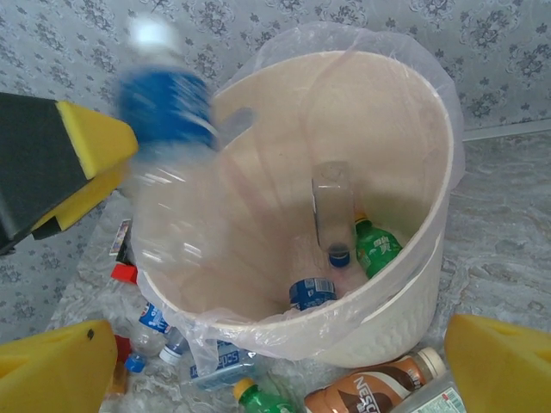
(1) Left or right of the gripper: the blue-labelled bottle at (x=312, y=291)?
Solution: right
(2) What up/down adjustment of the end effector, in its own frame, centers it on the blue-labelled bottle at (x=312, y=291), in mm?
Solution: down 216
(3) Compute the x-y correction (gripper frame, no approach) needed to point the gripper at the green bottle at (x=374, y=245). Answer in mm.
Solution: right 131; down 166
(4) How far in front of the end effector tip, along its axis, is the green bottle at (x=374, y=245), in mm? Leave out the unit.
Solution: 314
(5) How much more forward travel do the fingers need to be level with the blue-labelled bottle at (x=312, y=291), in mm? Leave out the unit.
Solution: 282
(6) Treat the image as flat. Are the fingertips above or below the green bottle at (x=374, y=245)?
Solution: below
